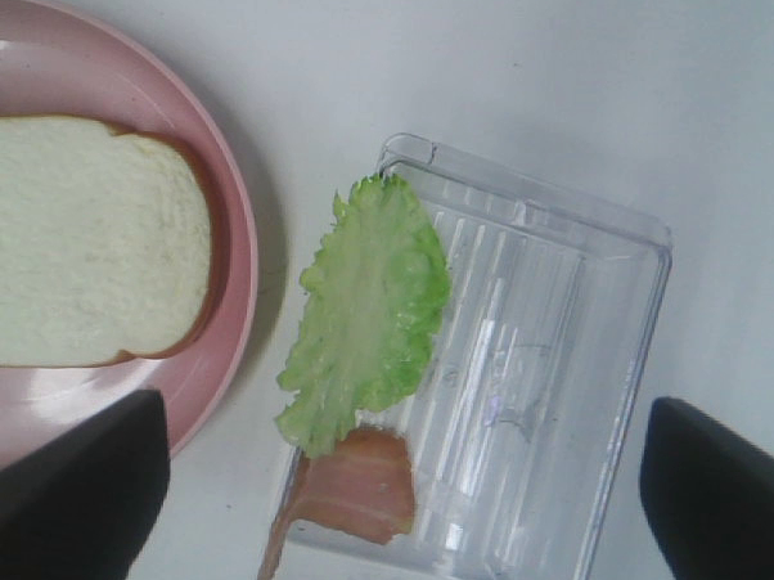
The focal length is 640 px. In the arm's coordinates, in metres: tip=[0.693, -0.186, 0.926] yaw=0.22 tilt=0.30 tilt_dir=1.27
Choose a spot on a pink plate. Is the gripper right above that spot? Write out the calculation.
Pink plate: pixel (64, 62)
Where the gripper would land: (353, 320)
Gap right in the picture ≈ -0.115 m
Gap up in the picture ≈ 0.100 m
Picture right, in the arm's axes = (cos(yaw), sin(yaw)) = (cos(0.22), sin(0.22)) = (0.976, 0.218)
Picture up, in the arm's axes = (-sin(yaw), cos(yaw)) = (-0.218, 0.976)
Move = gap right × picture right + gap up × picture up = -0.115 × (0.976, 0.218) + 0.100 × (-0.218, 0.976) = (-0.134, 0.073) m
Target = tip + move = (0.693, -0.186) + (-0.134, 0.073) = (0.559, -0.113) m
Length of the move = √((-0.134)² + 0.073²) = 0.153 m
Lined up (within 0.02 m)? 0.153 ≥ 0.02, so no
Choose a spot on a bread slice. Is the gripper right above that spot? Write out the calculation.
Bread slice: pixel (107, 220)
Where the gripper would land: (353, 320)
Gap right in the picture ≈ -0.095 m
Gap up in the picture ≈ 0.037 m
Picture right, in the arm's axes = (cos(yaw), sin(yaw)) = (cos(0.22), sin(0.22)) = (0.976, 0.218)
Picture up, in the arm's axes = (-sin(yaw), cos(yaw)) = (-0.218, 0.976)
Move = gap right × picture right + gap up × picture up = -0.095 × (0.976, 0.218) + 0.037 × (-0.218, 0.976) = (-0.101, 0.015) m
Target = tip + move = (0.693, -0.186) + (-0.101, 0.015) = (0.592, -0.171) m
Length of the move = √((-0.101)² + 0.015²) = 0.102 m
Lined up (within 0.02 m)? 0.102 ≥ 0.02, so no
